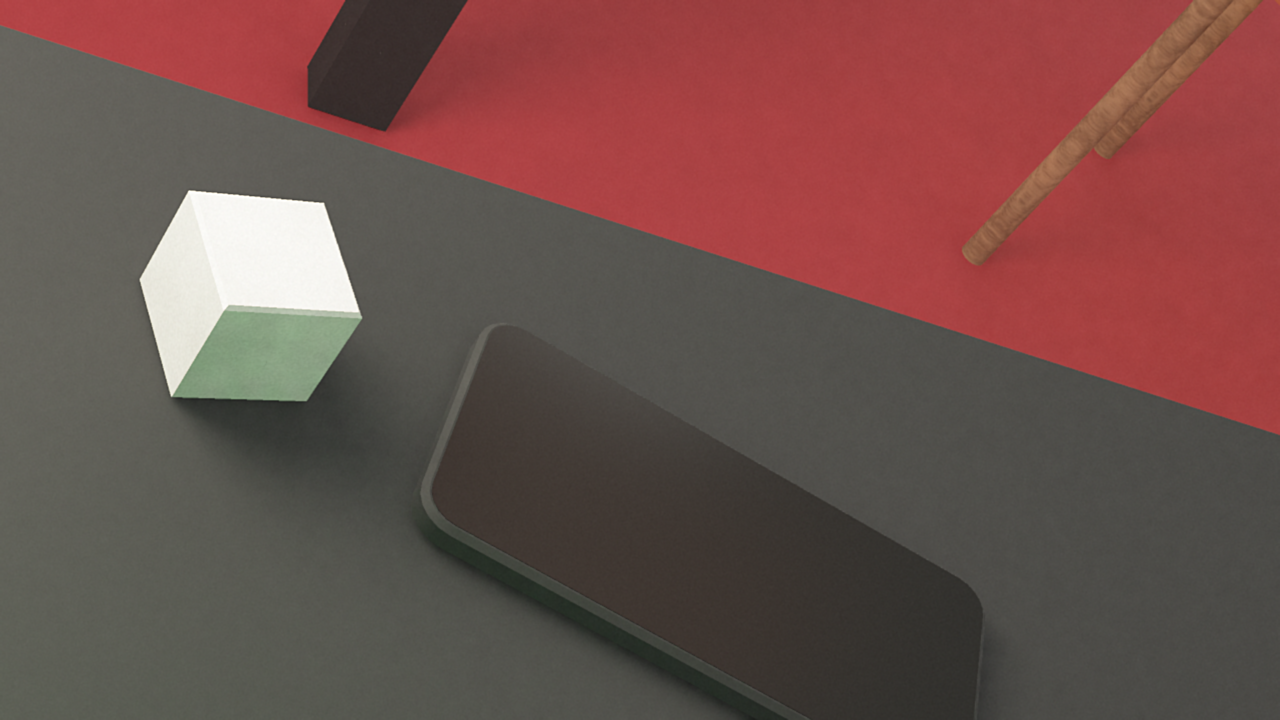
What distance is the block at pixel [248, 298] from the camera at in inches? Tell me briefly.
Approximately 17.4 inches.
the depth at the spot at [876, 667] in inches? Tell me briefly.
Its depth is about 20.0 inches.
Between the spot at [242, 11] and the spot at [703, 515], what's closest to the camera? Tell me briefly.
The spot at [703, 515], I think.
